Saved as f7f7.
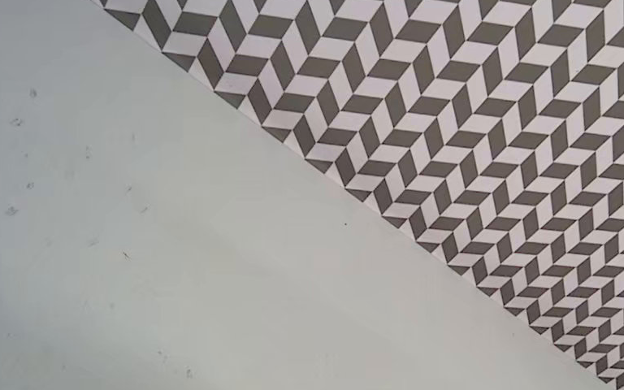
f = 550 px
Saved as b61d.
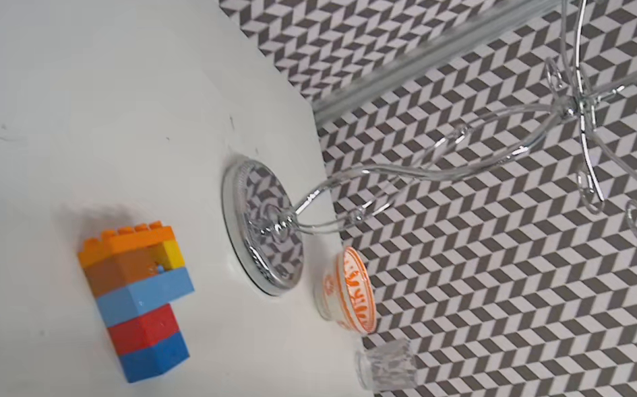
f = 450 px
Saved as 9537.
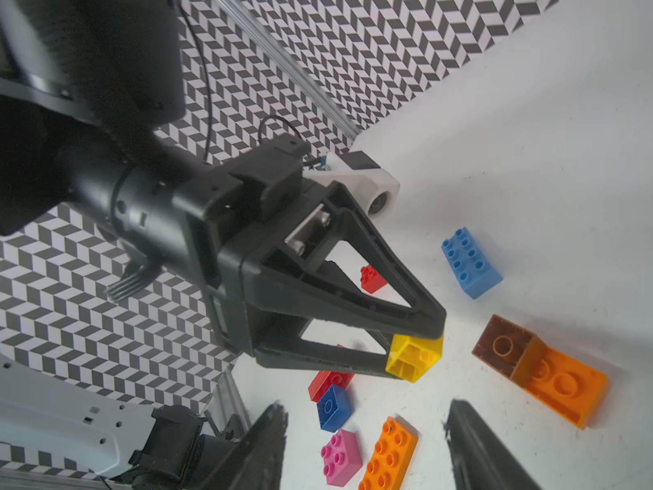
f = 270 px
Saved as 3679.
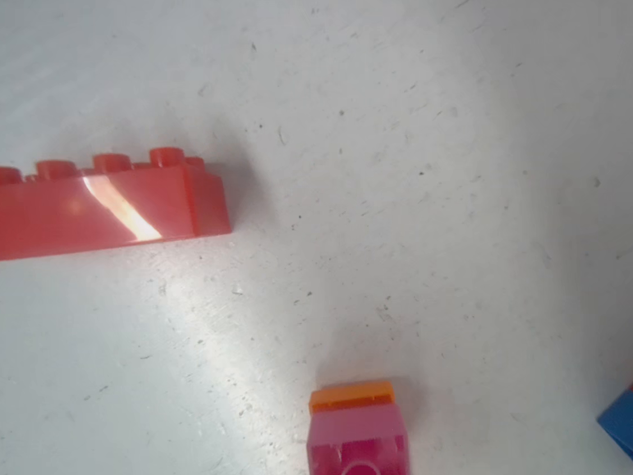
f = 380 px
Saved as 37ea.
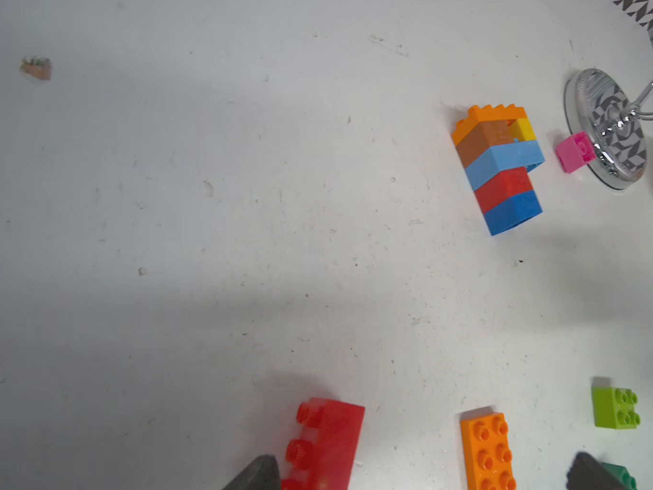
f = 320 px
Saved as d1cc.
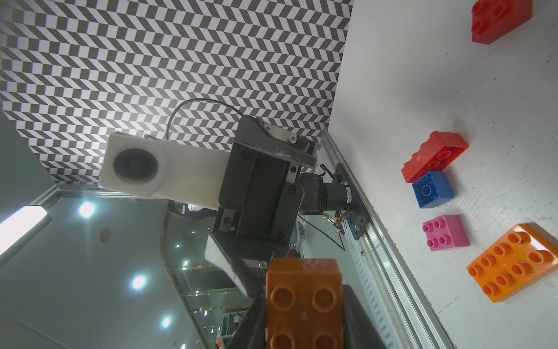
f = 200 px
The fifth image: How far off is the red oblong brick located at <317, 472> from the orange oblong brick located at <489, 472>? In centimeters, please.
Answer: 11.8 centimetres.
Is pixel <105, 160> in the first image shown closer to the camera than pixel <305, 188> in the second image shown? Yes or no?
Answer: Yes.
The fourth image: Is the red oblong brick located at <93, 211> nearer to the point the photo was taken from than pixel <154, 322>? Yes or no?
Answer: Yes.
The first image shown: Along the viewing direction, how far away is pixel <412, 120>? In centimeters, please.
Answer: 54.1 centimetres.
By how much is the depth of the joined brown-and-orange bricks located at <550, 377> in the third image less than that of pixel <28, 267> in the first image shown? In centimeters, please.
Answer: 15.0 centimetres.
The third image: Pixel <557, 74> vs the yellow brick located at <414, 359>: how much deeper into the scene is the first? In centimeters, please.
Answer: 16.2 centimetres.
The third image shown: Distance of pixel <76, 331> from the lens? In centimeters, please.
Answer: 56.1 centimetres.
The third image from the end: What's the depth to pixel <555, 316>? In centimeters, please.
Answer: 13.9 centimetres.
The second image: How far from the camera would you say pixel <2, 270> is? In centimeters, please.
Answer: 23.0 centimetres.
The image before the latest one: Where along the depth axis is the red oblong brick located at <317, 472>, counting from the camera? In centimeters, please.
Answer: 13.6 centimetres.
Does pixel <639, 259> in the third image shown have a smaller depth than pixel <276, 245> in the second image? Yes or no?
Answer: Yes.
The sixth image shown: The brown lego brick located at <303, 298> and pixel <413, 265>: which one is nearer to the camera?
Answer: The brown lego brick located at <303, 298>.
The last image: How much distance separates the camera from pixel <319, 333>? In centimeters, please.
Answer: 7.6 centimetres.
